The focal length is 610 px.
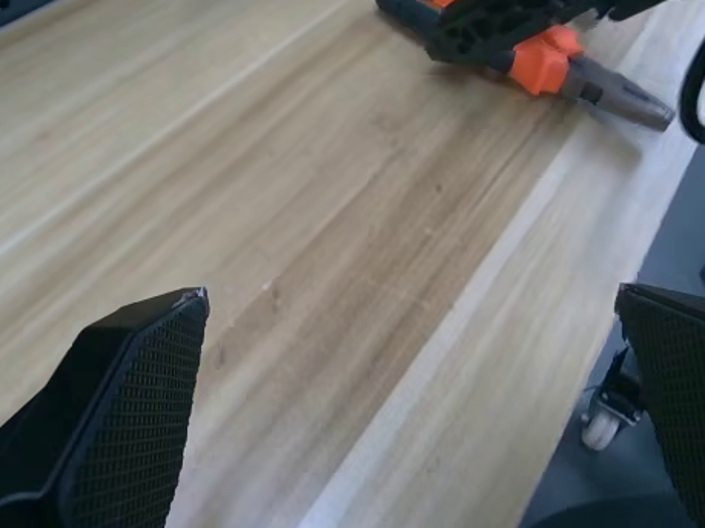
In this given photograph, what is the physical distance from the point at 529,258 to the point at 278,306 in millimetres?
101

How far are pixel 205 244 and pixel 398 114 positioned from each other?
0.358ft

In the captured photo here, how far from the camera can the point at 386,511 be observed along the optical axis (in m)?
0.181

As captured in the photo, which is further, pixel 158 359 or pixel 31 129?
pixel 31 129

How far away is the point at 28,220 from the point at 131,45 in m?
0.103

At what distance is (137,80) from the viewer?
0.871 feet

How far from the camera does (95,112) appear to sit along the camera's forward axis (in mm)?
252

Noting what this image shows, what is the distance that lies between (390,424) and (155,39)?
207 mm

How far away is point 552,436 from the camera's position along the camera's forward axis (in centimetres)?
20.2

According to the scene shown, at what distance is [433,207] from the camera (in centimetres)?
24.7

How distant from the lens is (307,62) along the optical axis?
286 mm

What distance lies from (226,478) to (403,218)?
0.383 ft

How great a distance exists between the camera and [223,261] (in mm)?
221

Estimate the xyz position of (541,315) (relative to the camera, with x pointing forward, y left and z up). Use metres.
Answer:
(0.226, -0.071, -0.019)

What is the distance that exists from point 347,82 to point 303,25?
0.046 metres

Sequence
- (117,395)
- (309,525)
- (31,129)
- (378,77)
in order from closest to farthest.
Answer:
(117,395)
(309,525)
(31,129)
(378,77)

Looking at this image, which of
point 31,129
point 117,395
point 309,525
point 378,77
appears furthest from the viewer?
point 378,77

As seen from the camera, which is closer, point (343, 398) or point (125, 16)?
point (343, 398)

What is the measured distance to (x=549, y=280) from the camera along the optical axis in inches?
9.26

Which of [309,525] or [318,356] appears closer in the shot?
[309,525]

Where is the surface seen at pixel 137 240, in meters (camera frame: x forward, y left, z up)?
(0.222, 0.078, 0.009)

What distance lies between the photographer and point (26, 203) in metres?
0.225

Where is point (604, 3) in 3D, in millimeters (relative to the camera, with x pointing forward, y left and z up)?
(226, -97, 100)
